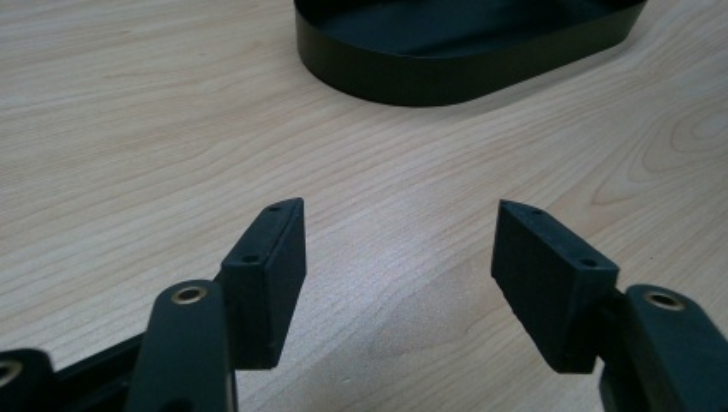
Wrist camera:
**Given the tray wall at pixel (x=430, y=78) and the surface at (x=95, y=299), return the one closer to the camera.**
surface at (x=95, y=299)

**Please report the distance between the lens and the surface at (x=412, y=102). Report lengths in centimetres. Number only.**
21.7

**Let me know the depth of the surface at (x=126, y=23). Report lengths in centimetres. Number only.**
27.4

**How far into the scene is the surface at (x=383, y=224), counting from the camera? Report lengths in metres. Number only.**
0.163

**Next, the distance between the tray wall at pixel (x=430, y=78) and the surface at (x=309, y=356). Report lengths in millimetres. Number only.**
156

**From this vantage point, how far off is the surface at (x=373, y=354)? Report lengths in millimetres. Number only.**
127

